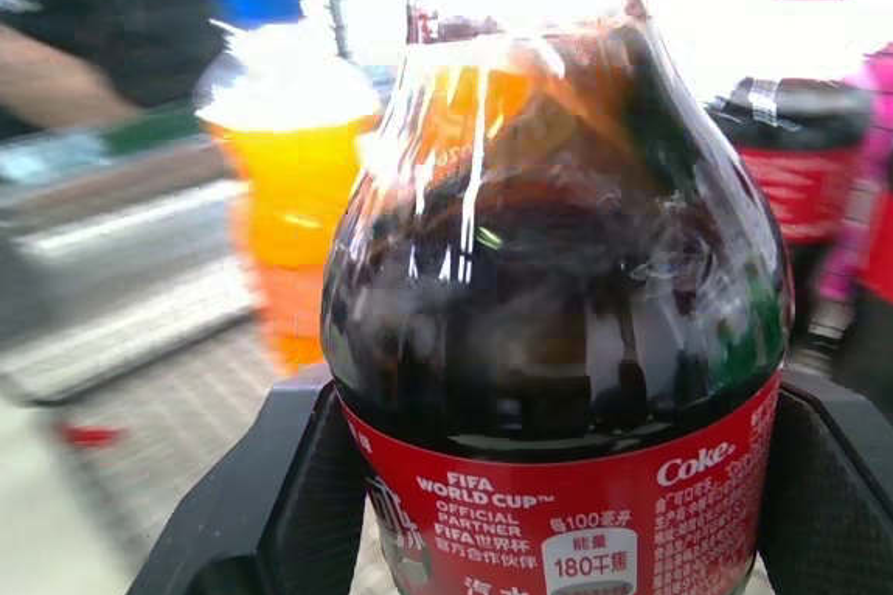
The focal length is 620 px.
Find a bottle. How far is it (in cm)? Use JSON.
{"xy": [525, 528], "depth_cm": 6.2}
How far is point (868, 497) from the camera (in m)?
0.062
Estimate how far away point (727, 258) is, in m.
0.063
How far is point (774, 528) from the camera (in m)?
0.079
